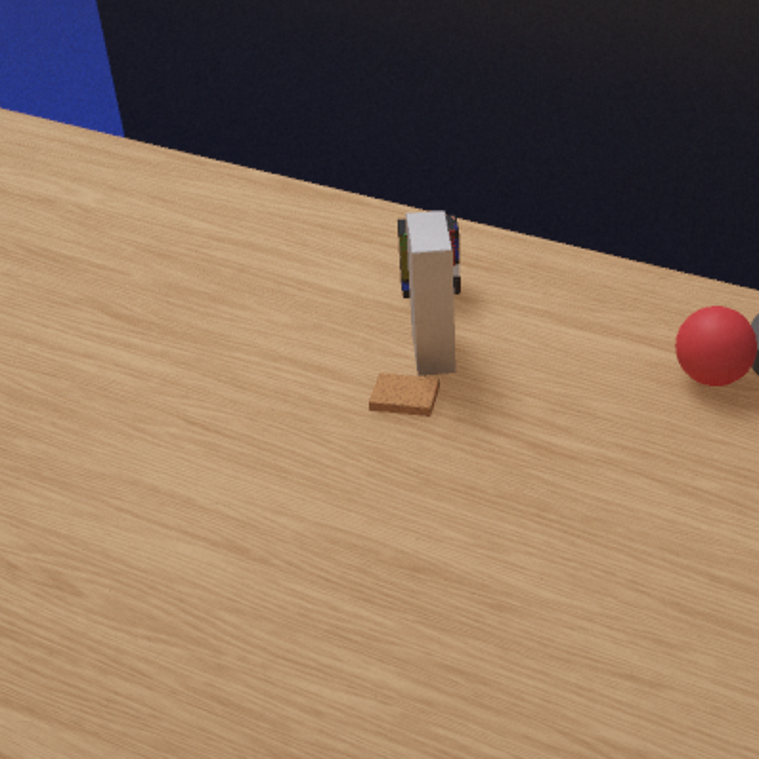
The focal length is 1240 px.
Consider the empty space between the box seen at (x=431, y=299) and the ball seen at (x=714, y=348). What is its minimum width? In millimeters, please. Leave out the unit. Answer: 184
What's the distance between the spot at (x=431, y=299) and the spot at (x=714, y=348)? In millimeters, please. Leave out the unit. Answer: 232
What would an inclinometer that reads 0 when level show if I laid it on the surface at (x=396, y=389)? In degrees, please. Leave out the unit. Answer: 0
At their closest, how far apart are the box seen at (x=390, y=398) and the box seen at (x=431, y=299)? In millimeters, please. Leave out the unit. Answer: 11
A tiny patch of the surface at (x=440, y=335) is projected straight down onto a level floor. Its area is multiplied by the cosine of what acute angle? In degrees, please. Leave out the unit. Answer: 90
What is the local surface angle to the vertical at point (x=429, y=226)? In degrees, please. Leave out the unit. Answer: 90
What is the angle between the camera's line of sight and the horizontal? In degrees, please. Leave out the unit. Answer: 39
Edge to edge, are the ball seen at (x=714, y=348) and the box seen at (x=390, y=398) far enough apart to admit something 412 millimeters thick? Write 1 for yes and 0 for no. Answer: 0
